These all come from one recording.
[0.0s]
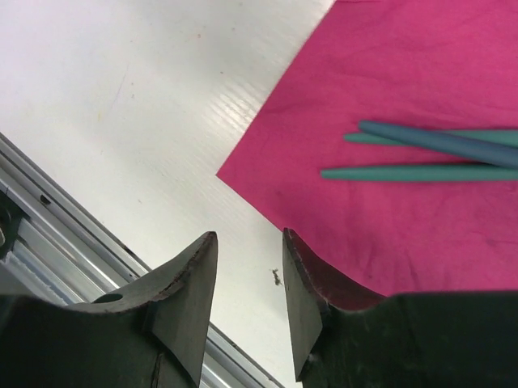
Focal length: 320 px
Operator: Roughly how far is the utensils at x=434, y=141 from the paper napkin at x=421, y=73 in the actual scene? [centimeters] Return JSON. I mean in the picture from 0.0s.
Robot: {"result_cm": 3.1}
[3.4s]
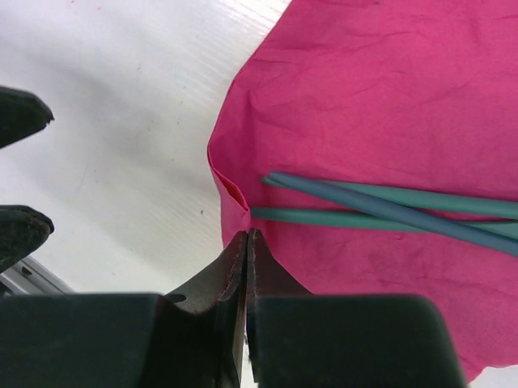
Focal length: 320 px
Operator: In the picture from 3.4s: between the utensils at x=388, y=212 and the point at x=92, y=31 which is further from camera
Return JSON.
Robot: {"result": "point at x=92, y=31"}
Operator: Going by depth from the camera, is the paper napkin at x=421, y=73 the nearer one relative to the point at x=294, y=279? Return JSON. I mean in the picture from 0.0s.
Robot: {"result": false}
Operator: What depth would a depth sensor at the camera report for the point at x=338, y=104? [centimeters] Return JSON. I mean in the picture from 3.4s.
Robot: {"result_cm": 14.7}
